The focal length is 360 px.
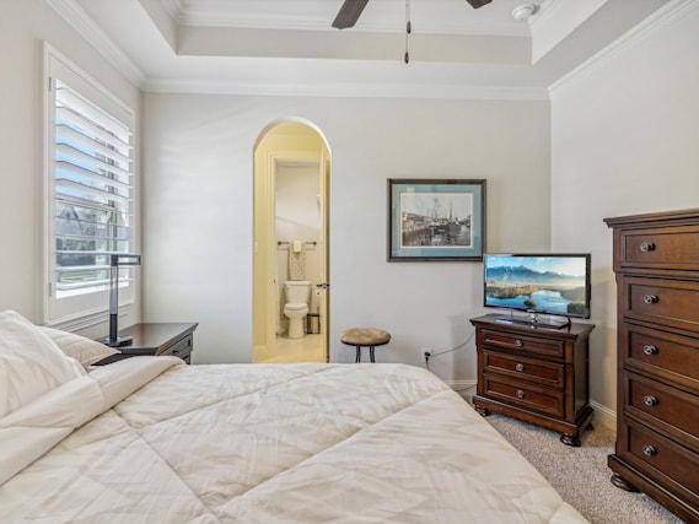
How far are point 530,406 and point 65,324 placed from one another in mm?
3042

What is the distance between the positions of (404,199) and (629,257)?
65.2 inches

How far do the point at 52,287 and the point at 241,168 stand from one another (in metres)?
1.61

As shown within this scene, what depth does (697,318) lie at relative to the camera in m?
1.66

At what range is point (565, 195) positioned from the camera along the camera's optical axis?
3.13m

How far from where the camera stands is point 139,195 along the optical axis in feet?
9.59

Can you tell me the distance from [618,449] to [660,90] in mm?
2156

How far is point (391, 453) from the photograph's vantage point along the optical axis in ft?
3.14

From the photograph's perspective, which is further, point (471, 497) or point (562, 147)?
point (562, 147)

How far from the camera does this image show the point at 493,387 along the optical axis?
276cm

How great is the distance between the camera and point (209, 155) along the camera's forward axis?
3.01 meters

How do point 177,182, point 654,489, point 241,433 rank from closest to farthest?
point 241,433, point 654,489, point 177,182

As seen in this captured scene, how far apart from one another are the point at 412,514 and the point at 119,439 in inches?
31.8

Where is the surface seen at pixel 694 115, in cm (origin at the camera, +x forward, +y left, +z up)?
(212, -195, 83)

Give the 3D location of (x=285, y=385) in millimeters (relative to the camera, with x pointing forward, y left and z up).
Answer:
(1444, 259, -498)

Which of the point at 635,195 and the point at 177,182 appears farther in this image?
the point at 177,182

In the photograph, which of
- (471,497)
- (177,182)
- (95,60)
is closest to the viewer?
(471,497)

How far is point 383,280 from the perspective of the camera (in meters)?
3.19

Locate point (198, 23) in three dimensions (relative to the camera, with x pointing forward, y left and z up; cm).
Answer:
(256, 109, 171)

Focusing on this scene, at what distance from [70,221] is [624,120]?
3.64 meters

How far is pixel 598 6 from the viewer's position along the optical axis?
7.26 ft

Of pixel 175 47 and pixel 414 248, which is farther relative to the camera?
pixel 414 248

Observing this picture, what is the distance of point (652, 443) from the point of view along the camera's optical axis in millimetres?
1844
